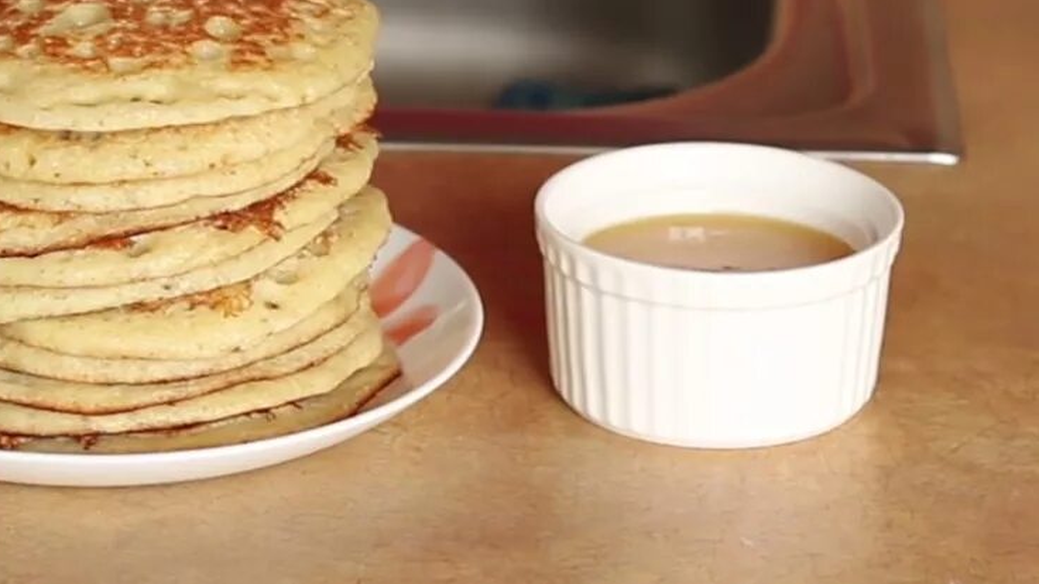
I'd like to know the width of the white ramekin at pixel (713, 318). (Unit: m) 0.086 meters
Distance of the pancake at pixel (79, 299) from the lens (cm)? 82.5 centimeters
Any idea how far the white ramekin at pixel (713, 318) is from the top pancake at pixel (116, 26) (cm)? 16.6 centimeters
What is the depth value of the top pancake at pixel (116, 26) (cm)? 84.7 centimeters
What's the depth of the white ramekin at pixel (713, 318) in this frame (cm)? 85.4 centimeters
